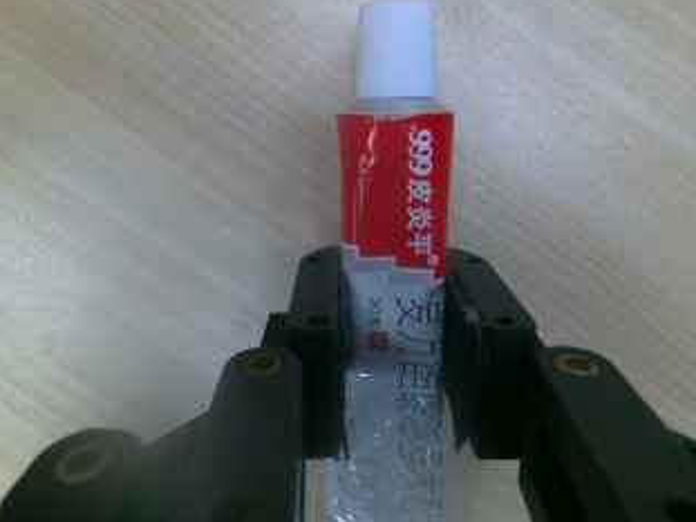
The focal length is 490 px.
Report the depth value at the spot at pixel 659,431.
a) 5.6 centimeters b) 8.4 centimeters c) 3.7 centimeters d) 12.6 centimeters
a) 5.6 centimeters
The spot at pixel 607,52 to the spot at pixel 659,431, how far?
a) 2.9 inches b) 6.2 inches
a) 2.9 inches
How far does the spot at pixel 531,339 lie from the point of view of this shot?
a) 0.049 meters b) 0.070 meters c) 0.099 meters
b) 0.070 meters
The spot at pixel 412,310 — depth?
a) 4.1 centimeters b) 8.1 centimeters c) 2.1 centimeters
b) 8.1 centimeters
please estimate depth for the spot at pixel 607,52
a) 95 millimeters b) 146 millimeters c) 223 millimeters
a) 95 millimeters
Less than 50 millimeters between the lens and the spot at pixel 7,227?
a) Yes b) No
b) No
